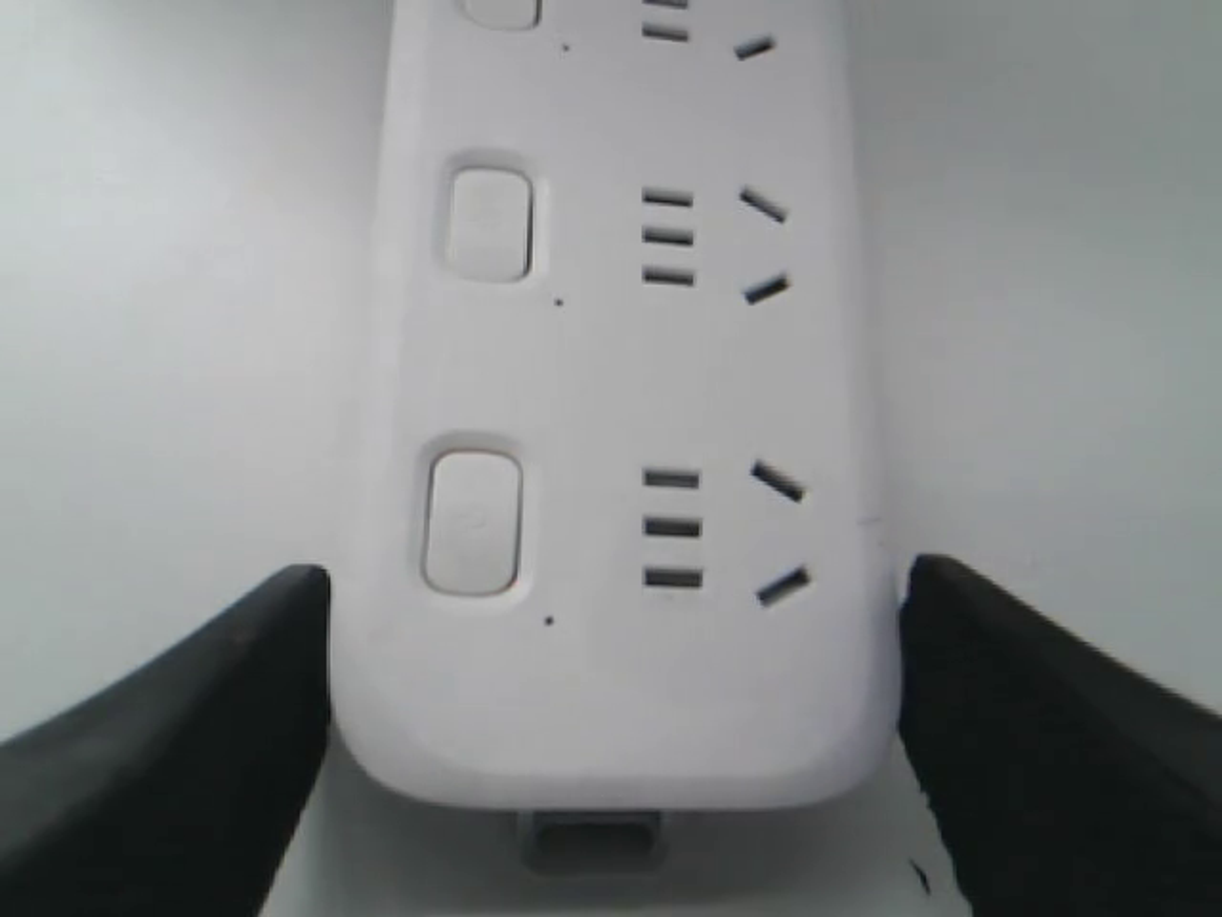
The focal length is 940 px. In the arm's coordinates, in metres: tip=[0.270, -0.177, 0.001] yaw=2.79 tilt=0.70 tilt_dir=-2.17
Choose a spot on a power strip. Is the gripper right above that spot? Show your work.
Power strip: pixel (617, 600)
Where the gripper would land: (620, 666)
Gap right in the picture ≈ -0.002 m
Gap up in the picture ≈ 0.008 m
Picture right, in the arm's axes = (cos(yaw), sin(yaw)) = (cos(2.79), sin(2.79)) = (-0.939, 0.344)
Picture up, in the arm's axes = (-sin(yaw), cos(yaw)) = (-0.344, -0.939)
Move = gap right · picture right + gap up · picture up = -0.002 · (-0.939, 0.344) + 0.008 · (-0.344, -0.939) = (-0.001, -0.008) m
Target = tip + move = (0.270, -0.177) + (-0.001, -0.008) = (0.269, -0.185) m
Length of the move = √((-0.001)² + (-0.008)²) = 0.008 m
Lined up (within 0.02 m)? 0.008 < 0.02, so yes
